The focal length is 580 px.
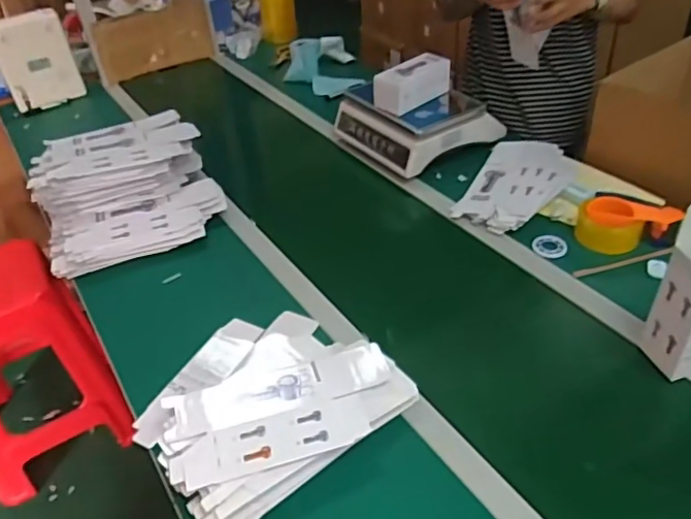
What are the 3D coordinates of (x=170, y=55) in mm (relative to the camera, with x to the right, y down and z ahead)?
(-548, -640, 1821)

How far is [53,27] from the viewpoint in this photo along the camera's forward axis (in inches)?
62.95

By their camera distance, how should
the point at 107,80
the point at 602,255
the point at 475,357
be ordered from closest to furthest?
the point at 475,357, the point at 602,255, the point at 107,80

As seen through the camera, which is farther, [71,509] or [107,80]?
[107,80]

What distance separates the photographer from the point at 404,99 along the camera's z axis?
46.68 inches

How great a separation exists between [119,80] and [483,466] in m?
1.563

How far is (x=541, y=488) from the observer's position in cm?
78.3

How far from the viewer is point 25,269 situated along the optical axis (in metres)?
1.414

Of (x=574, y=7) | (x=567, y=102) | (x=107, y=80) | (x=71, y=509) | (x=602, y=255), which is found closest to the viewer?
(x=602, y=255)

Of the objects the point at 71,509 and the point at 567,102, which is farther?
the point at 71,509

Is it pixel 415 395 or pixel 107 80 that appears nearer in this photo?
pixel 415 395

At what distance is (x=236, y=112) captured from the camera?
78.27 inches

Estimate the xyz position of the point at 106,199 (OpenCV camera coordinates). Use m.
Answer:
(-0.464, -0.116, 1.133)

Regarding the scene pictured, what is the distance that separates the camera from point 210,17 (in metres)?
1.798

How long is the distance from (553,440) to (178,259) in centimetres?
71.4

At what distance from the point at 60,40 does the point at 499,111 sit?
3.984 feet

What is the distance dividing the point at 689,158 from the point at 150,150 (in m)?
1.013

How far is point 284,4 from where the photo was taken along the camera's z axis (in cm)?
180.8

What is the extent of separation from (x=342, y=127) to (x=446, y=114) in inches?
9.49

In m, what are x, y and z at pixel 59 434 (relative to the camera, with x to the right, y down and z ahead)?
(-0.766, 0.469, 1.568)

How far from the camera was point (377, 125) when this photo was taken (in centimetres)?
123.4

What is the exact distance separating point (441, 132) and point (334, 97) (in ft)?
1.393

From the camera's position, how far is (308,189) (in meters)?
2.020
